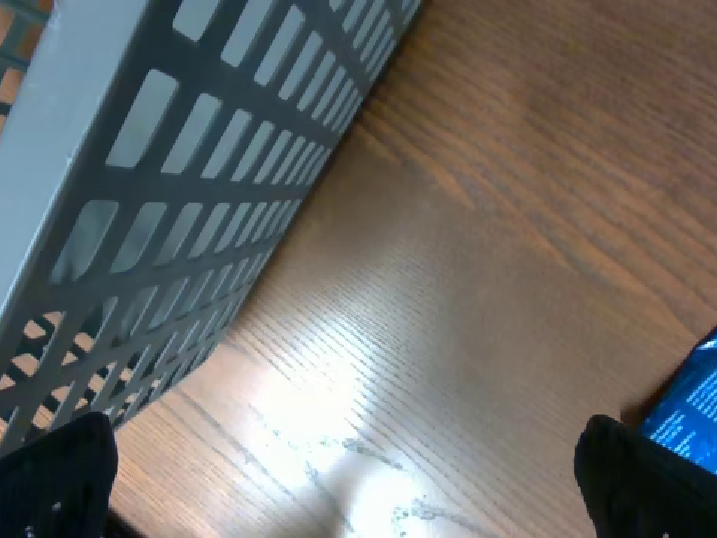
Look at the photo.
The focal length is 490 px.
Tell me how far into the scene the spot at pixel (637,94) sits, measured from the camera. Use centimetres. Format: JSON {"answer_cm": 30.1}
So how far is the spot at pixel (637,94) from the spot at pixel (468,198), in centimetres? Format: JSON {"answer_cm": 11.7}
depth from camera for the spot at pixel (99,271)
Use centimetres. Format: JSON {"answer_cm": 13.3}
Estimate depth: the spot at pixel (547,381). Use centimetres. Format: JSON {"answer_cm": 32.8}
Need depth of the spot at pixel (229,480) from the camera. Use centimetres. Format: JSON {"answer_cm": 39.0}
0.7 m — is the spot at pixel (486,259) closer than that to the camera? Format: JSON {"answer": true}
